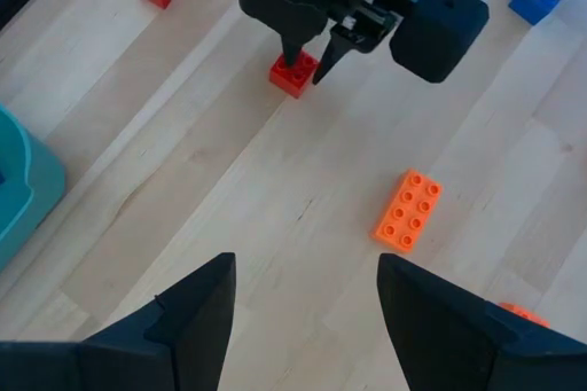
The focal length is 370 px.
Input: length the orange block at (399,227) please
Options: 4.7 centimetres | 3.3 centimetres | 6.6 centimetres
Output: 6.6 centimetres
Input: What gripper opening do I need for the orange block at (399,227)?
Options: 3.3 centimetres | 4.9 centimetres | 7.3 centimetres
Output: 3.3 centimetres
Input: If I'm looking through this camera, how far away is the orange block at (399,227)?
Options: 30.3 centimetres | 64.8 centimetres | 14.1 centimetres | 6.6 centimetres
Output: 30.3 centimetres
